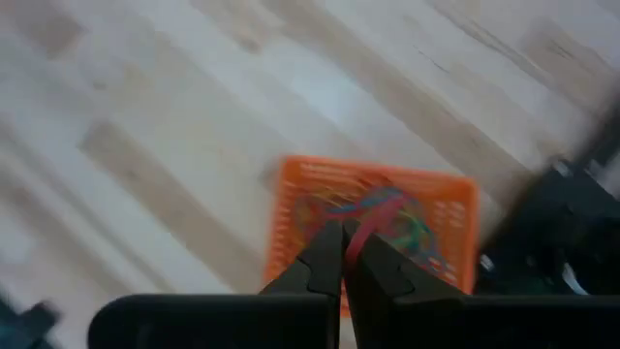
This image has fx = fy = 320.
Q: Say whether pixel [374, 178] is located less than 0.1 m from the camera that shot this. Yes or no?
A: no
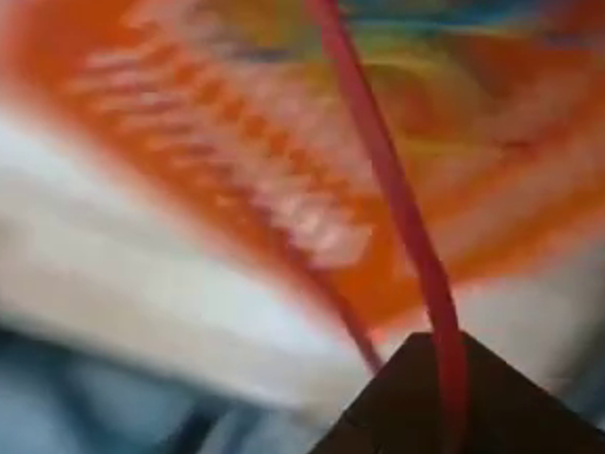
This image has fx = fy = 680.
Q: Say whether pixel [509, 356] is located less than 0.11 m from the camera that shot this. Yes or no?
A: no
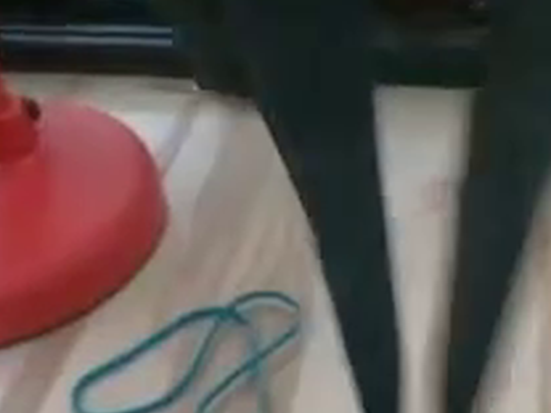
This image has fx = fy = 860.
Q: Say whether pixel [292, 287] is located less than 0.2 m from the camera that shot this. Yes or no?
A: no
